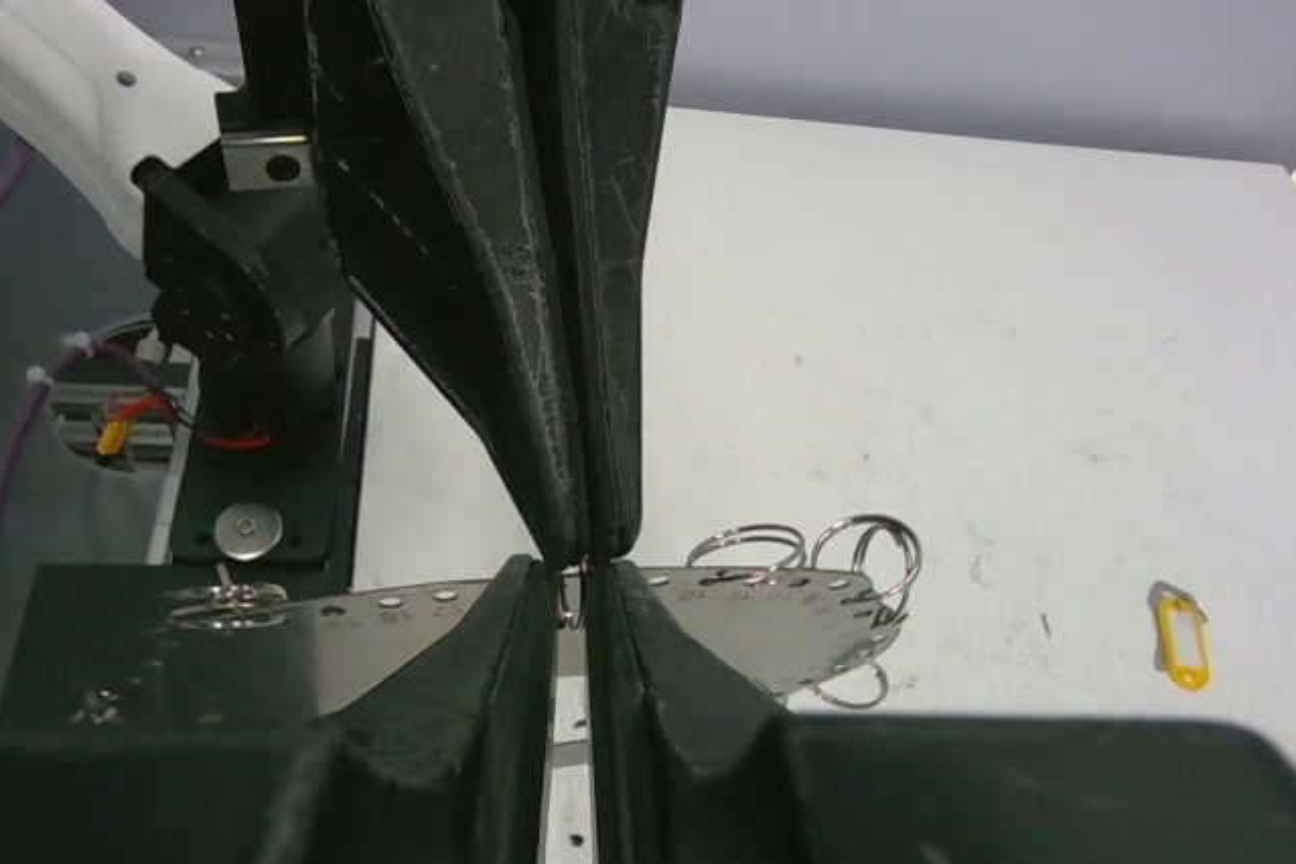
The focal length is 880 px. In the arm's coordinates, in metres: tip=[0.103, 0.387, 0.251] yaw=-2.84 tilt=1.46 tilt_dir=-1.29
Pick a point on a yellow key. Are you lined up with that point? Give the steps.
Yellow key: at (1181, 637)
Going straight down, the gripper lands at: (570, 577)
Gap right in the picture ≈ 0.351 m
Gap up in the picture ≈ 0.110 m (measured parallel to the ground, though from here the point appears below the landing spot)
Picture right, in the arm's axes = (cos(yaw), sin(yaw)) = (cos(-2.84), sin(-2.84)) = (-0.955, -0.297)
Picture up, in the arm's axes = (-sin(yaw), cos(yaw)) = (0.297, -0.955)
Move = gap right * picture right + gap up * picture up = 0.351 * (-0.955, -0.297) + 0.110 * (0.297, -0.955) = (-0.303, -0.209) m
Goal = tip + move = (0.103, 0.387) + (-0.303, -0.209) = (-0.200, 0.178) m
Length of the move = sqrt((-0.303)^2 + (-0.209)^2) = 0.368 m
Lined up (within 0.02 m)? 0.368 >= 0.02, so no
